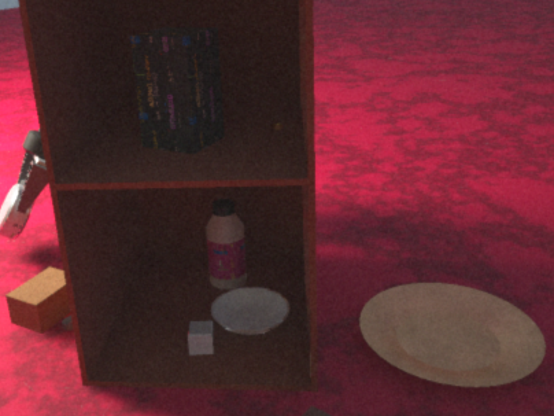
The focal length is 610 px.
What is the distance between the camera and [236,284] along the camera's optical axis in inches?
33.64

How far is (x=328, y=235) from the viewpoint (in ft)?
3.31

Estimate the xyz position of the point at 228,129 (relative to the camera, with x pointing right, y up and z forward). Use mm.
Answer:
(-59, 94, 731)

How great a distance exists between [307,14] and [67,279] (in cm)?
36.0

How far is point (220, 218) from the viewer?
0.82m

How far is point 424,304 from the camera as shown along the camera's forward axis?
81.5cm

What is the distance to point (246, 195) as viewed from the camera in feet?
2.99

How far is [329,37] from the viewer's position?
282.2 centimetres

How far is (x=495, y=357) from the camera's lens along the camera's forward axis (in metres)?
0.72

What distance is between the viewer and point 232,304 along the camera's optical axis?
0.81m

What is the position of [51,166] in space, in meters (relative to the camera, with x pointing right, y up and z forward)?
(-0.219, 0.039, 0.577)

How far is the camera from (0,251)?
977 mm

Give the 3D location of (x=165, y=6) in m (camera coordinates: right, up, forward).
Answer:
(-0.150, 0.271, 0.799)

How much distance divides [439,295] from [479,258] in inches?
5.68
